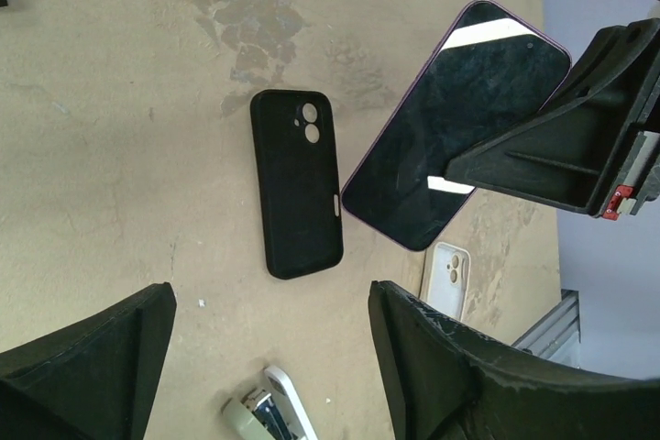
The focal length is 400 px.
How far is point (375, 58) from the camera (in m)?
0.38
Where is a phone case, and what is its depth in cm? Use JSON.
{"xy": [297, 162], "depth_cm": 32.8}
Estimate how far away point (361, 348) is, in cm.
38.8
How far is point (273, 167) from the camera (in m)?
0.32
